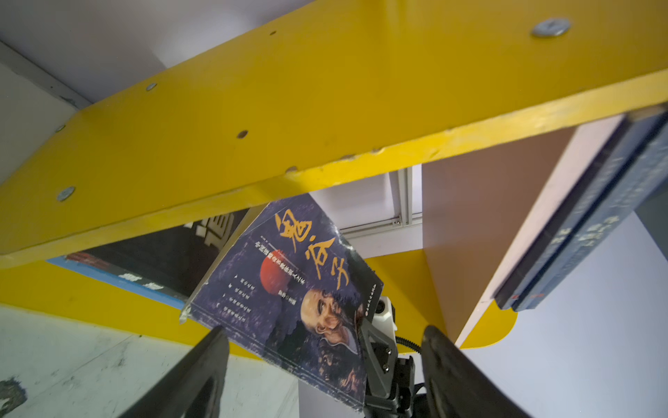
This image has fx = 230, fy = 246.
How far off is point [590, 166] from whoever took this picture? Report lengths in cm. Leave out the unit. 9.1
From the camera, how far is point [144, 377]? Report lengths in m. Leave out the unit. 0.297
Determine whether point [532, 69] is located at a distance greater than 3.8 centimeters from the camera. Yes.
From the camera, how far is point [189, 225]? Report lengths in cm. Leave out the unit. 21.3
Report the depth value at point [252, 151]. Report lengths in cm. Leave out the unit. 10.8
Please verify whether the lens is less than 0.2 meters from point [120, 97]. No.
